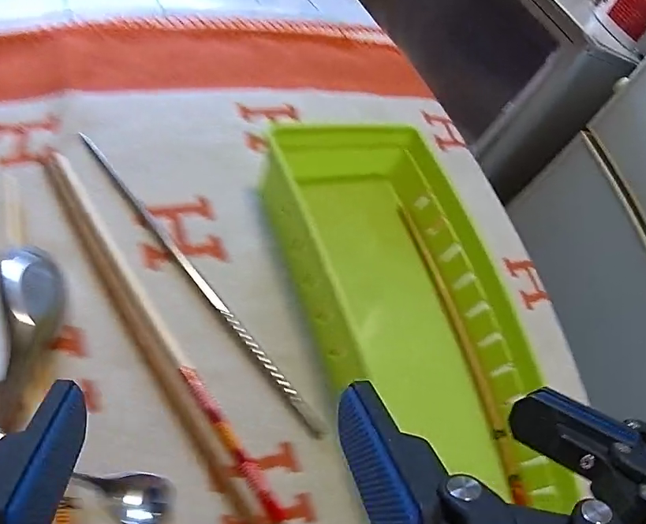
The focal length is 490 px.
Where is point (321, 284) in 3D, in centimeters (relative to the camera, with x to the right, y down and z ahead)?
(-0.1, 1.1, 24.5)

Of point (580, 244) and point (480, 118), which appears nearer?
point (580, 244)

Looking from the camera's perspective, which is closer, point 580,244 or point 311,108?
point 311,108

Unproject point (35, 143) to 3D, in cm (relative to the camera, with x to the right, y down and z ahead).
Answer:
(-17.5, -7.6, 25.6)

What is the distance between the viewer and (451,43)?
75.7cm

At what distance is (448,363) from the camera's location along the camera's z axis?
294 millimetres

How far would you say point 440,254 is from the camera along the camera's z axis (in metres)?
0.32

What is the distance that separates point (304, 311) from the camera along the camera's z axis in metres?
0.27

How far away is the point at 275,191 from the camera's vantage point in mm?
276

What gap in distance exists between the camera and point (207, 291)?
25.4cm

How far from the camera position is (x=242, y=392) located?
0.774ft

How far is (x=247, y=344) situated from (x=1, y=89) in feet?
0.80

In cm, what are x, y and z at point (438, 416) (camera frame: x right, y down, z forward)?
(7.1, 8.9, 27.3)

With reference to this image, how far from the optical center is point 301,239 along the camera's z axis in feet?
0.84

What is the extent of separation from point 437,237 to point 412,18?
0.66 m

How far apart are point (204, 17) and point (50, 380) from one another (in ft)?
1.10

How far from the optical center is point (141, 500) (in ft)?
0.61

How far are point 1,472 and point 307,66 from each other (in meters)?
0.39

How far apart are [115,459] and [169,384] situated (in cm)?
4.6

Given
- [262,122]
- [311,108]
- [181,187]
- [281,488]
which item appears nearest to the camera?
[281,488]

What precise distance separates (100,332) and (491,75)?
0.70 m

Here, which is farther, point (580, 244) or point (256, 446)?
point (580, 244)

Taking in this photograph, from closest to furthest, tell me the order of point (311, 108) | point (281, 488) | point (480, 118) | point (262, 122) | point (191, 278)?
point (281, 488)
point (191, 278)
point (262, 122)
point (311, 108)
point (480, 118)
